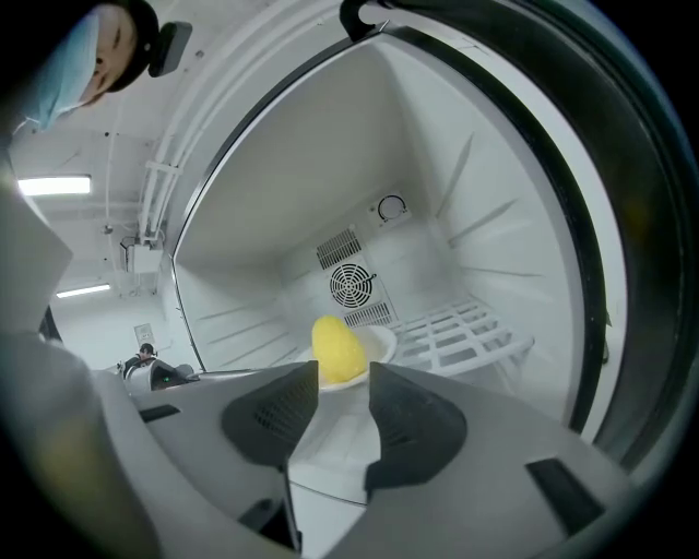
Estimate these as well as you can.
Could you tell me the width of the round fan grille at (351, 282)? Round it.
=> 8cm
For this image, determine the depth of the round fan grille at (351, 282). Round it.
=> Maybe 29cm.
